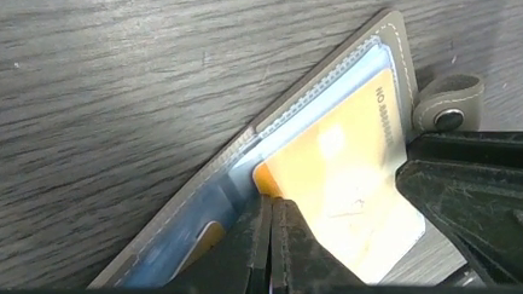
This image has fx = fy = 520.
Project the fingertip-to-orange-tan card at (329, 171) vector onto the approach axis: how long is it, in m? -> 0.014 metres
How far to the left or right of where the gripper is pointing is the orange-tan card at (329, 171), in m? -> Right: 0.019 metres
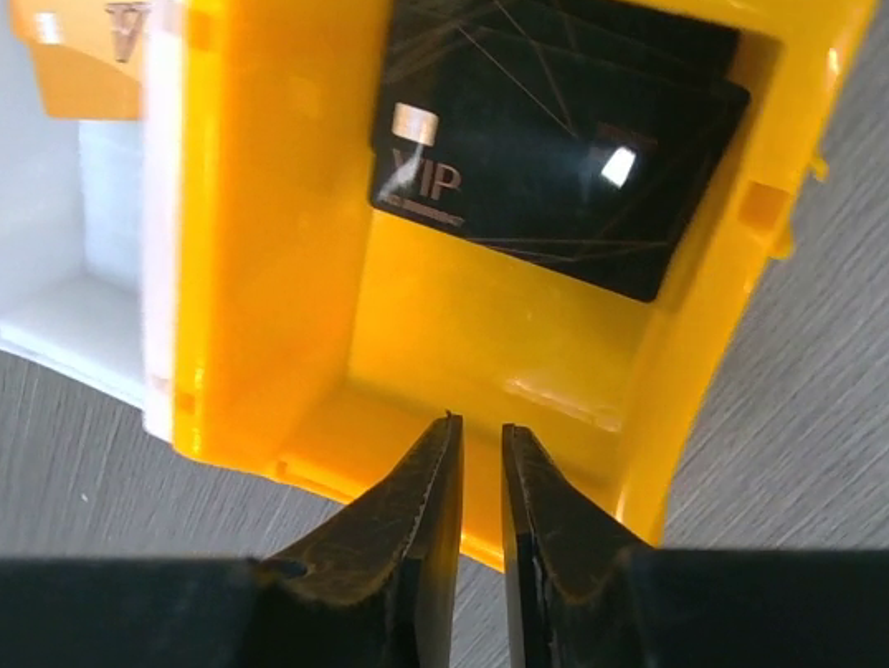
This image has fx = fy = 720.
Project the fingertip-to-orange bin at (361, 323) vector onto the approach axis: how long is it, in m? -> 0.083 metres
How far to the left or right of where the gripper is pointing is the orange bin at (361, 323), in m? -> Left: 0.042 metres
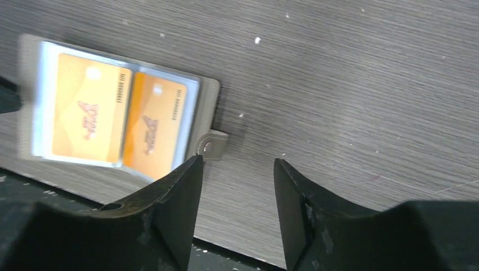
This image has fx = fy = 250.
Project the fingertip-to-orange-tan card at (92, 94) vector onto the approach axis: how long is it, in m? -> 0.069 metres
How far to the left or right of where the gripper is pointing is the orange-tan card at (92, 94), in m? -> Left: 0.118 metres
